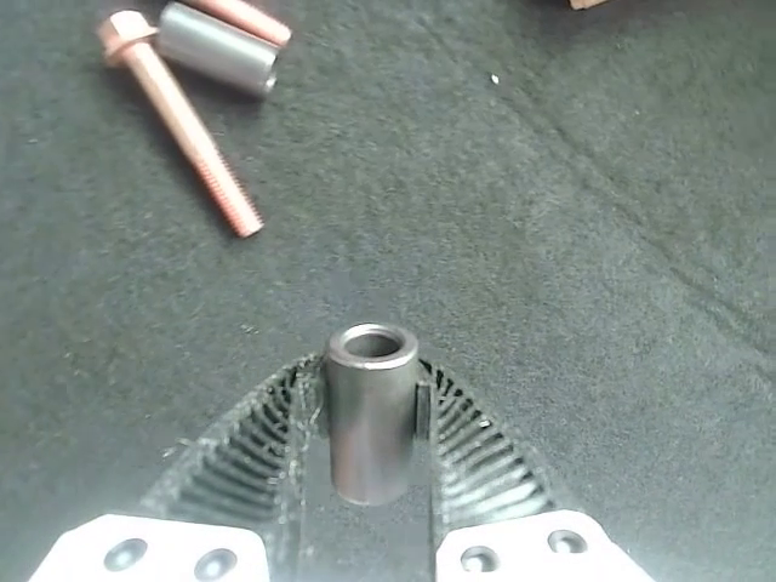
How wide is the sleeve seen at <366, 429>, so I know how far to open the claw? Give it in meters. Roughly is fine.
Close to 0.02 m.
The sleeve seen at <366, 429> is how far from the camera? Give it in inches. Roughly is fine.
5 in from the camera.
